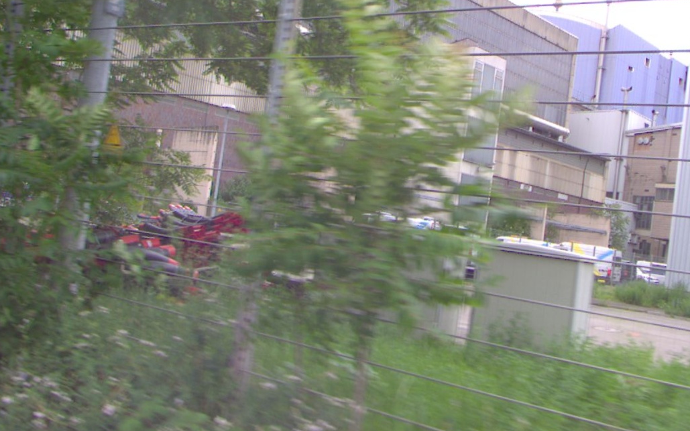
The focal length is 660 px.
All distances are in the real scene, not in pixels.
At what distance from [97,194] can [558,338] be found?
451cm

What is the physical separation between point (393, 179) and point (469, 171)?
1.23ft

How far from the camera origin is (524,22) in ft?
8.74

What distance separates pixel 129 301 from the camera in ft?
25.2

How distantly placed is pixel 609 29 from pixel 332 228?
4.58 feet

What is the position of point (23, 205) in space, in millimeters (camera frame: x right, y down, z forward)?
(-1891, -57, 4032)

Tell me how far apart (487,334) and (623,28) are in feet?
16.1

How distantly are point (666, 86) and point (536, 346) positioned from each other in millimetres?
4626

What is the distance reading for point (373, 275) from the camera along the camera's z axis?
8.20 feet

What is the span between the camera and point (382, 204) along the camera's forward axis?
2.58 metres

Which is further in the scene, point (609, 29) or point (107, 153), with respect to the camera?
point (107, 153)

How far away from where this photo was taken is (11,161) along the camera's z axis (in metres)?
3.91

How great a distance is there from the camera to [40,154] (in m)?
4.33

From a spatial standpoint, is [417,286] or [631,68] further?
[417,286]

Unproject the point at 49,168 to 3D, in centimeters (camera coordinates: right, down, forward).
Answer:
(-189, -29, 438)

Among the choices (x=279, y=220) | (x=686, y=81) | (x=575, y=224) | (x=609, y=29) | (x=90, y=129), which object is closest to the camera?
(x=686, y=81)

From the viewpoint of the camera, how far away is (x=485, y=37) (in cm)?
282

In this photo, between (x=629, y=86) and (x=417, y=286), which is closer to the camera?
(x=629, y=86)

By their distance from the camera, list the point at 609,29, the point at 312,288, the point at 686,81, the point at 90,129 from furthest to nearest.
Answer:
the point at 90,129 → the point at 312,288 → the point at 609,29 → the point at 686,81

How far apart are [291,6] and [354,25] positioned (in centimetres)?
104

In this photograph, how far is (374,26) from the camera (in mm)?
3162

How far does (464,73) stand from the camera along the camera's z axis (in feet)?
8.25

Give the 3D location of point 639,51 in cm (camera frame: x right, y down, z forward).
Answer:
(114, -61, 249)
